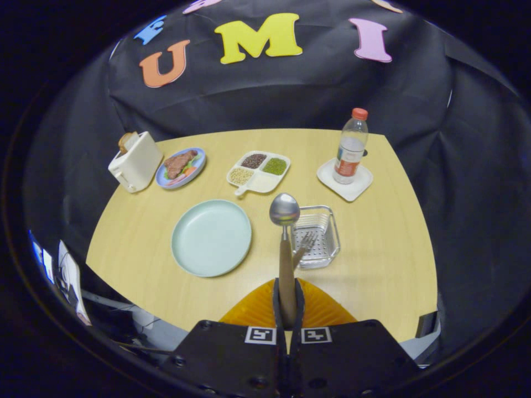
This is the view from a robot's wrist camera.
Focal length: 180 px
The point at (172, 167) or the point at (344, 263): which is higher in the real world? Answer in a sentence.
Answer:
It's the point at (172, 167).
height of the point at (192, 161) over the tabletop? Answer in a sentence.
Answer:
Its height is 2.6 centimetres.
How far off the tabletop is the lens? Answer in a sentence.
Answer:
It's 35.2 centimetres up.
